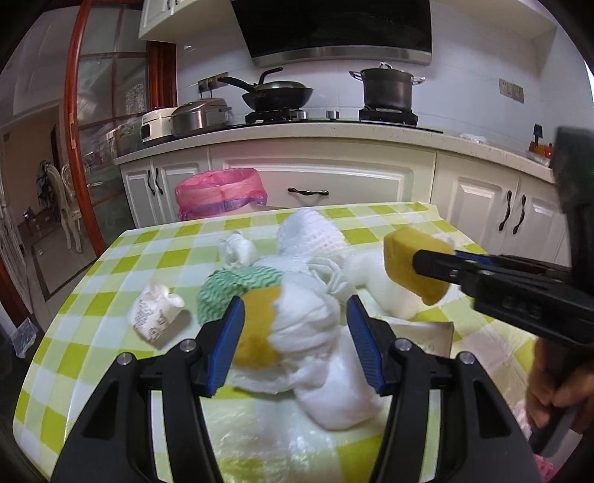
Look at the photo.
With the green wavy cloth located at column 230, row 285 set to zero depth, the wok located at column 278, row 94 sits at fifty-four centimetres.
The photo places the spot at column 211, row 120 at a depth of one hundred two centimetres.
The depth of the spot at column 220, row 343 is eight centimetres.
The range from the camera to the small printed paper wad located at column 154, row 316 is twenty centimetres.
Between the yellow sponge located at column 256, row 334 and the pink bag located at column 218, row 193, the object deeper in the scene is the pink bag.
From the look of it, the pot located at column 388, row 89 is sixty-one centimetres from the camera.
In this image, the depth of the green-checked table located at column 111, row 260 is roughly thirty-seven centimetres.
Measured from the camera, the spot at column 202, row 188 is fifty centimetres away.
